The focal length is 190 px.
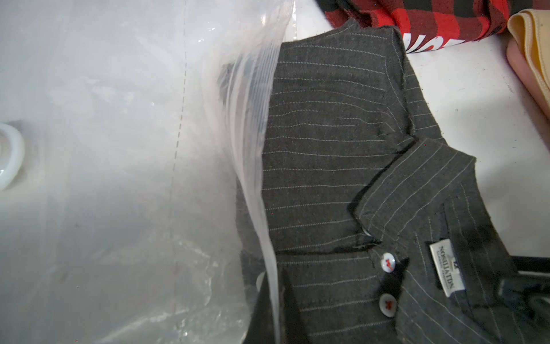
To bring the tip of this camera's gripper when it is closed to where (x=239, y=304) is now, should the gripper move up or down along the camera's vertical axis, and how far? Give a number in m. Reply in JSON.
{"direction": "down", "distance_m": 0.039}

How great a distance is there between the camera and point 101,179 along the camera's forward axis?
15.0 cm

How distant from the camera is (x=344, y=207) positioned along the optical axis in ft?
0.433

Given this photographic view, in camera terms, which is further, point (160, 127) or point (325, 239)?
point (160, 127)

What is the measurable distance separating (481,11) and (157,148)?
0.378m

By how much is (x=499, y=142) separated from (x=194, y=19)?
0.337 m

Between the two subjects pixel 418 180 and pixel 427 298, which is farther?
pixel 418 180

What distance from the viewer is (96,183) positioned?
0.149 metres

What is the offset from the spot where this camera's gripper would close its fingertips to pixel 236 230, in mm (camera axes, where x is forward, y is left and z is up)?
(53, 29, 6)

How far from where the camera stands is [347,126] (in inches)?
6.08

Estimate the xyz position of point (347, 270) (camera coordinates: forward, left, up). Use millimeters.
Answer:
(119, -46, -59)

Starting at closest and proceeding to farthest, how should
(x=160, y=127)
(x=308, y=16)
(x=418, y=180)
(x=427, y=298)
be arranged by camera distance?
(x=427, y=298) < (x=418, y=180) < (x=160, y=127) < (x=308, y=16)

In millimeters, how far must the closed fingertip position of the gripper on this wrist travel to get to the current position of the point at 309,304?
40

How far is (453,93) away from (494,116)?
0.156 feet

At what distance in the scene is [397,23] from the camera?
18.5 cm

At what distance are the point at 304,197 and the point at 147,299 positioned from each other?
0.126 m

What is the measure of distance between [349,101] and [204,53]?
0.480 ft

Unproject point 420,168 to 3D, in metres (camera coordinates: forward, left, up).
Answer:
(0.145, -0.111, 0.000)

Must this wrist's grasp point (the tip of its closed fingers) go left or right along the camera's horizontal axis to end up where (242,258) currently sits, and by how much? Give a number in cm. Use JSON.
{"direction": "left", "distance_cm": 2.3}

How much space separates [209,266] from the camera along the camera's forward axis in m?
0.141

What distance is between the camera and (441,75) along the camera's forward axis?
0.215 m

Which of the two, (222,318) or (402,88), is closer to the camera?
(222,318)

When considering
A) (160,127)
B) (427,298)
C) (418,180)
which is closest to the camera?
(427,298)

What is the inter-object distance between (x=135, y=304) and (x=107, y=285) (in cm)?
2.3

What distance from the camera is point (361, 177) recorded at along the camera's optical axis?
14.0 centimetres

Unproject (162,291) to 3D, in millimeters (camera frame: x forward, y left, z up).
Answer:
(134, 77, -80)

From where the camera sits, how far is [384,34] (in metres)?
0.184
